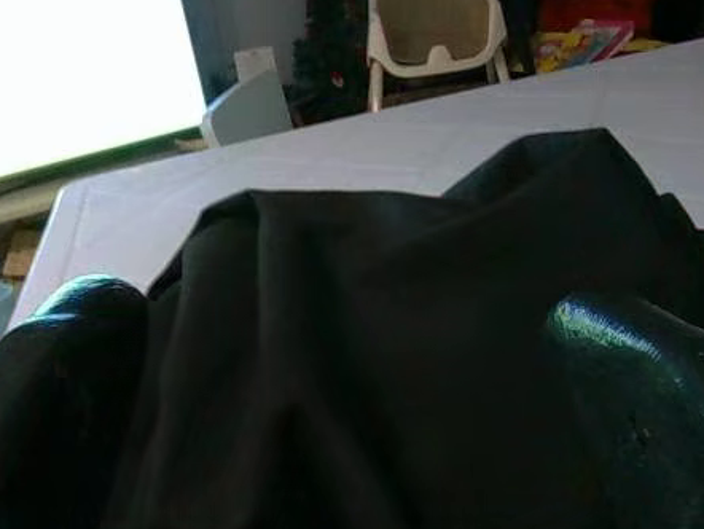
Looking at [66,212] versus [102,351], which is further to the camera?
[66,212]

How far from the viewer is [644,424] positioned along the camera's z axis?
81 mm

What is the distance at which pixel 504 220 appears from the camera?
196 mm

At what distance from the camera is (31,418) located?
0.063m

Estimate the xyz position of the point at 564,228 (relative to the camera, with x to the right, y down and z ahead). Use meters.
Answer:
(0.061, -0.010, 0.191)

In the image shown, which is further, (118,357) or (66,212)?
(66,212)

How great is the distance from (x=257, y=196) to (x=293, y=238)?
0.139 ft

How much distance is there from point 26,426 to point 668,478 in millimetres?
71

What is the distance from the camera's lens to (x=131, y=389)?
0.090m

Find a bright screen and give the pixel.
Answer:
(0, 45)

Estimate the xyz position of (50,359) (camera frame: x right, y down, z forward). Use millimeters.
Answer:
(-34, 11, 70)

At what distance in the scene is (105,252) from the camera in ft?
1.443

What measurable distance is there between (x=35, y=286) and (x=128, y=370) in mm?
365

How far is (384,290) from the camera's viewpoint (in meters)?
0.188

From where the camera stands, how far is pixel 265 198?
0.792ft

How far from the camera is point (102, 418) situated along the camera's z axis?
79 mm

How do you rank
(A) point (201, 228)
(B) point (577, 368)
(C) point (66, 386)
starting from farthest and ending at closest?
1. (A) point (201, 228)
2. (B) point (577, 368)
3. (C) point (66, 386)
